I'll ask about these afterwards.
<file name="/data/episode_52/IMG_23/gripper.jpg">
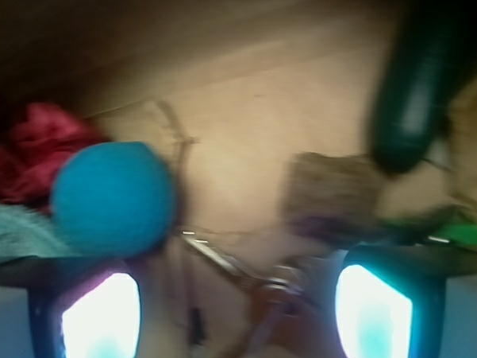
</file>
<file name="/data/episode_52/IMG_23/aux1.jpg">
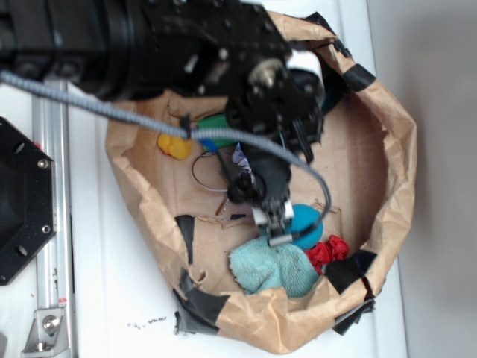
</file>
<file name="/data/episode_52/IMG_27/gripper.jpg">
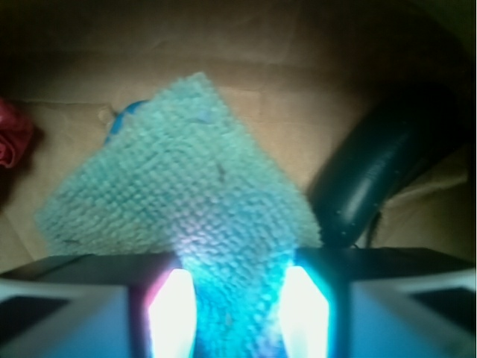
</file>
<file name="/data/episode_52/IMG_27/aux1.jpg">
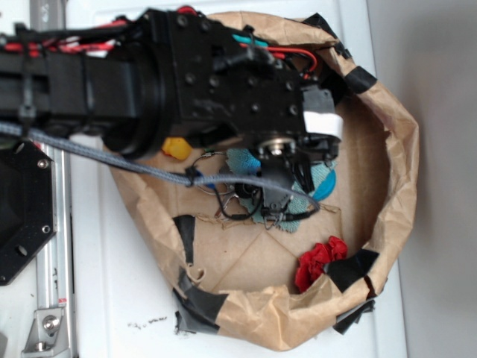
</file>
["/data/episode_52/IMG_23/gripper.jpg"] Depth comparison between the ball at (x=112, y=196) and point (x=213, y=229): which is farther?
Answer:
point (x=213, y=229)
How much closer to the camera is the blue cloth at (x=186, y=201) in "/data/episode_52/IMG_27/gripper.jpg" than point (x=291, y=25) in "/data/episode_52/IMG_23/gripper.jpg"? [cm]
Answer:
2.1
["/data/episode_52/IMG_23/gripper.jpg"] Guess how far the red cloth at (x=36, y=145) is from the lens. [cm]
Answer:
9.0
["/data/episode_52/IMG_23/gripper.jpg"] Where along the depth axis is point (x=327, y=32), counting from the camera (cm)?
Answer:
9.7
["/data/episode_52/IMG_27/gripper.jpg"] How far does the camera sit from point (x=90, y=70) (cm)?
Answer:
9.3
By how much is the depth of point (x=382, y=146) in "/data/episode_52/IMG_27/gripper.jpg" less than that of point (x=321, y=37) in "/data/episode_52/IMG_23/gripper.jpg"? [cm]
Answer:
2.2
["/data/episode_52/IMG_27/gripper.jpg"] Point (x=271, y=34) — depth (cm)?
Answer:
8.8
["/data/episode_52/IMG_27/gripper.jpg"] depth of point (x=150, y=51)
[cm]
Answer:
9.1
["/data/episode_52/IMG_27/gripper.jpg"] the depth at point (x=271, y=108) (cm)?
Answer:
9.5
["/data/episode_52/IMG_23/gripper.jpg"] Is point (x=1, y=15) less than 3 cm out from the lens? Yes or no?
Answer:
No.
